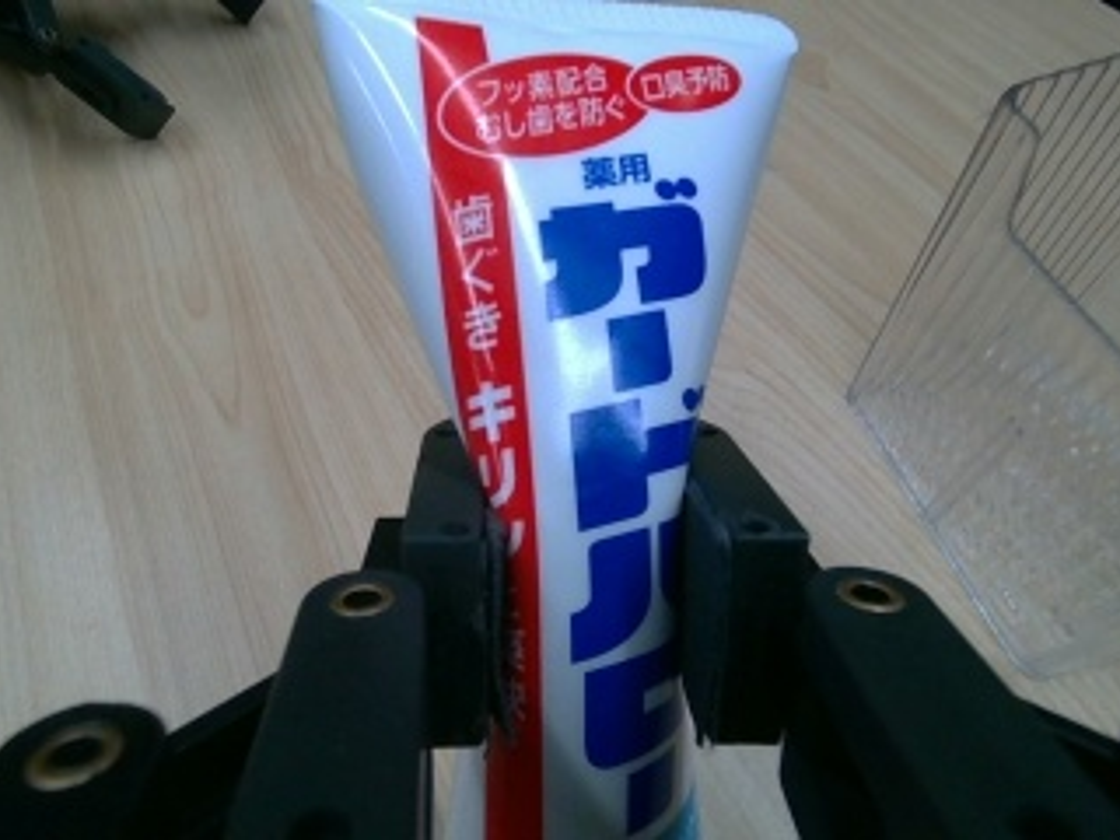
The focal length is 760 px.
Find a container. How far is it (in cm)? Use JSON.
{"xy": [1079, 383], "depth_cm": 15.3}
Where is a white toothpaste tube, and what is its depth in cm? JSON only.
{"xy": [589, 299], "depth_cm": 7.9}
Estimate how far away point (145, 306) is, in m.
0.27
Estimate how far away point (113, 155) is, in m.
0.31
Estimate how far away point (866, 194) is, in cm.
30.7
